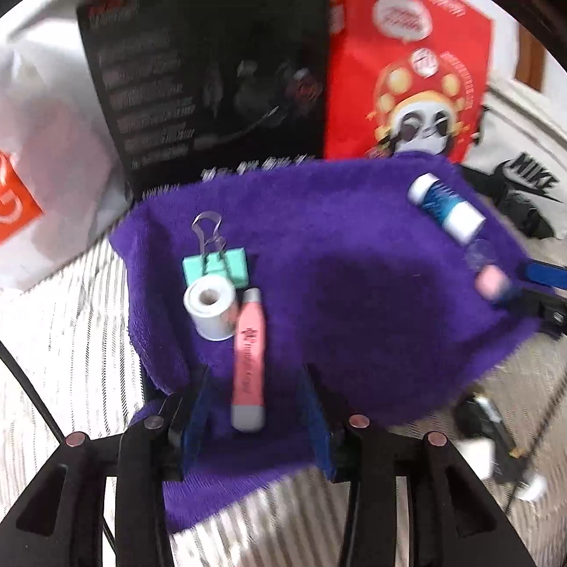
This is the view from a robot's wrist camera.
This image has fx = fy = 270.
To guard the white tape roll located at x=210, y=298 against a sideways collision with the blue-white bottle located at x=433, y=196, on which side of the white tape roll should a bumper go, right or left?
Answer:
right
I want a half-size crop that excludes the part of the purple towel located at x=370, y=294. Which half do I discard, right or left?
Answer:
right
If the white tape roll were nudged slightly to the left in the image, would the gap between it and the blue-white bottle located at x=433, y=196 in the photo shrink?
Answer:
no
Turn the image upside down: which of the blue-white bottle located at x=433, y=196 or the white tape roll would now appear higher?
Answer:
the white tape roll
